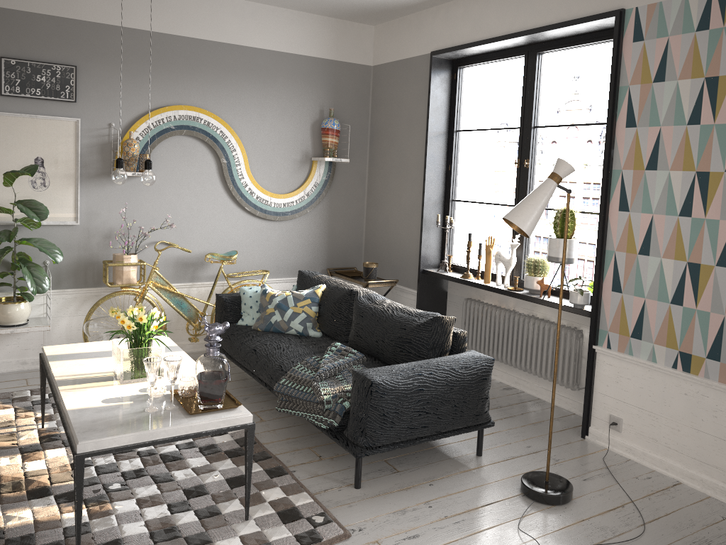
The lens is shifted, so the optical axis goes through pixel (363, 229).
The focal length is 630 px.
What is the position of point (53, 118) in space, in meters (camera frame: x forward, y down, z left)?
(4.63, -0.82, 2.28)

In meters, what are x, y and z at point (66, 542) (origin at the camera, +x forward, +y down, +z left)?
(2.56, 1.28, 1.21)

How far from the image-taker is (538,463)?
3546mm

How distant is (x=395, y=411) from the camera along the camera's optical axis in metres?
3.13

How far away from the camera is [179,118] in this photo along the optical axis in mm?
5093

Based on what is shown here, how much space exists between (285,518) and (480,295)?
2805 mm

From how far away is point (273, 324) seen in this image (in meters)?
4.51

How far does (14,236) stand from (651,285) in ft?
13.3

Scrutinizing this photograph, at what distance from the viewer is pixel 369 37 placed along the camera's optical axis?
600 centimetres

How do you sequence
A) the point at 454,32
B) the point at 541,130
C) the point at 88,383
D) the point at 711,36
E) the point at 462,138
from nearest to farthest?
1. the point at 88,383
2. the point at 711,36
3. the point at 454,32
4. the point at 462,138
5. the point at 541,130

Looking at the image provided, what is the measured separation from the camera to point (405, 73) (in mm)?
5594

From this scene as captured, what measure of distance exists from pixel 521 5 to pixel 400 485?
10.7 ft

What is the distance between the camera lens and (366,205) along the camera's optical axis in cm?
616

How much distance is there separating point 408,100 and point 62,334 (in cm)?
342

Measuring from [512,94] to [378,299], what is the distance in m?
45.2

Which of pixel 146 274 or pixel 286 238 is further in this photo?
pixel 286 238

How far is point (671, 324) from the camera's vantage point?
3.48m

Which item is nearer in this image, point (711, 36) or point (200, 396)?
point (200, 396)

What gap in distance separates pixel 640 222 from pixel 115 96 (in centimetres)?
386

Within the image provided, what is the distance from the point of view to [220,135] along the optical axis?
208 inches

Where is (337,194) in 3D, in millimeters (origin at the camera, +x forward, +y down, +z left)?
(5986, -332, 247)

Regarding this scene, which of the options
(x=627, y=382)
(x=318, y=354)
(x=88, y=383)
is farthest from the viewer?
(x=318, y=354)

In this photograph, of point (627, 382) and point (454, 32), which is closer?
point (627, 382)
